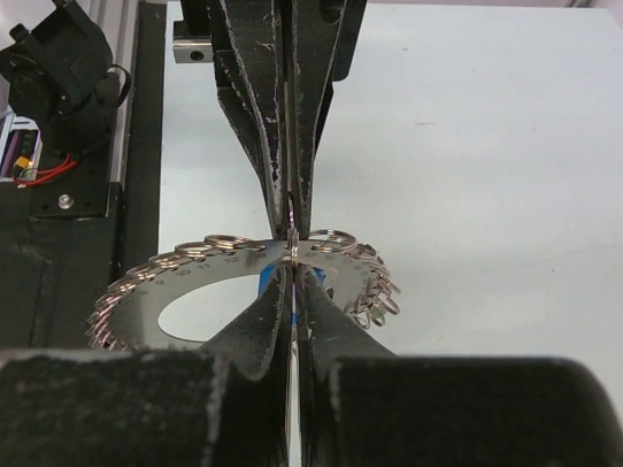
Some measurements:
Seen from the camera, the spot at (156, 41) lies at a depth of 582 millimetres.
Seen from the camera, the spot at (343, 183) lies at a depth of 501 millimetres.
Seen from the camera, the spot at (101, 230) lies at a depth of 429 millimetres.
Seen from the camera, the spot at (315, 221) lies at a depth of 473 millimetres.
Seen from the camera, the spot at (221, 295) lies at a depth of 418 millimetres.
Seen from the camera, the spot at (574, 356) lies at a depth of 434 millimetres.
